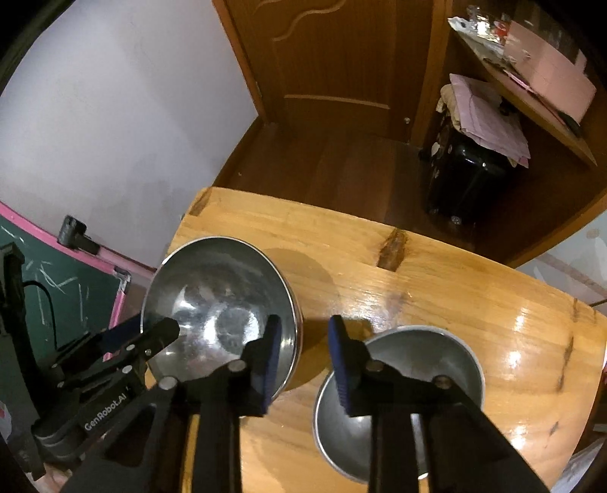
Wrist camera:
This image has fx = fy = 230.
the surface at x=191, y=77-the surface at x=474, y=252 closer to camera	The surface at x=191, y=77.
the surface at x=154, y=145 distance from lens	62.8 centimetres.
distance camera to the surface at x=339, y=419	12.0 centimetres.
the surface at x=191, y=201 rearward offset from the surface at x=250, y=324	76.5 centimetres.
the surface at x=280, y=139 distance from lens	115.1 centimetres.
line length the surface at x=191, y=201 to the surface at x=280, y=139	59.4 centimetres.
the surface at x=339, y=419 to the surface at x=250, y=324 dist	9.1 centimetres.
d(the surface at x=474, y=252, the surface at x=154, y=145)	132.3 centimetres.
